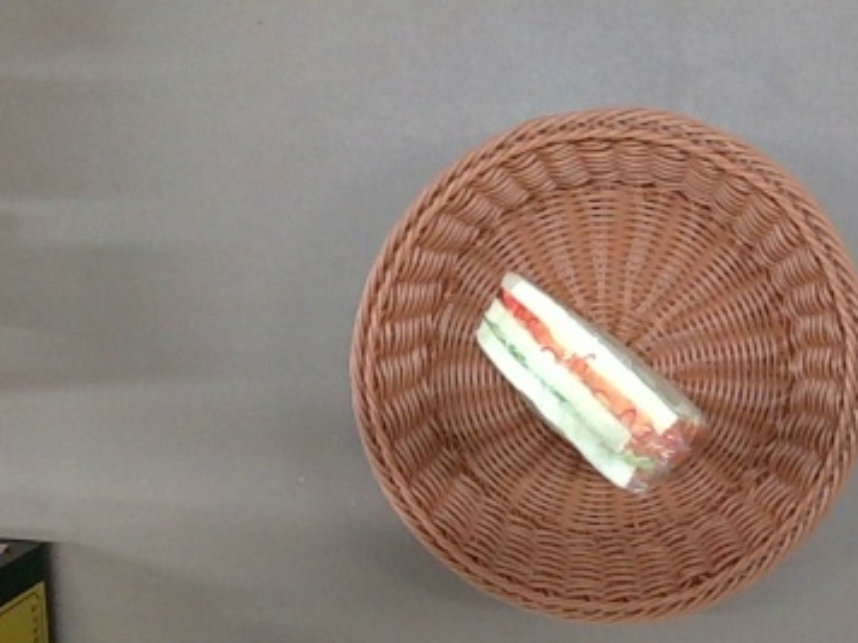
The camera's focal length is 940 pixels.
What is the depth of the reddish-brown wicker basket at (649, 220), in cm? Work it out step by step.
Actual span ~ 28.8 cm
Opposite edges: (612, 111), (612, 620)
Span in the image = 620 - 111 = 509 px
Depth = focal length * actual span / span in the image = 940 * 28.8 / 509 = 53.2 cm
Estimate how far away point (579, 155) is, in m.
0.521
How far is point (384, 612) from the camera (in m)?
0.617
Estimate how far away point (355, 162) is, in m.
0.564
